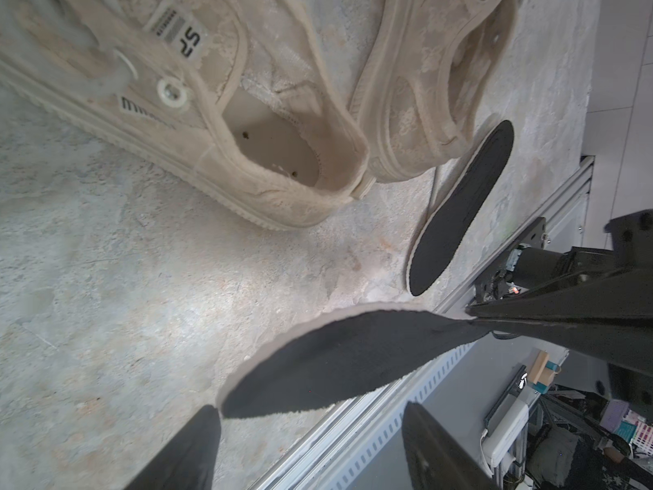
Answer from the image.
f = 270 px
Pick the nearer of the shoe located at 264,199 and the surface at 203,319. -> shoe located at 264,199
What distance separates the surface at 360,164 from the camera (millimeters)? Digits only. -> 144
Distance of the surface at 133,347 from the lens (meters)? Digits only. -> 0.176
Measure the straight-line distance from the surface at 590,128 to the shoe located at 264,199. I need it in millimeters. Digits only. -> 717
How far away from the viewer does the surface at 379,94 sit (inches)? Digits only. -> 8.2
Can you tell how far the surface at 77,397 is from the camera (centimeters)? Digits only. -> 16.2
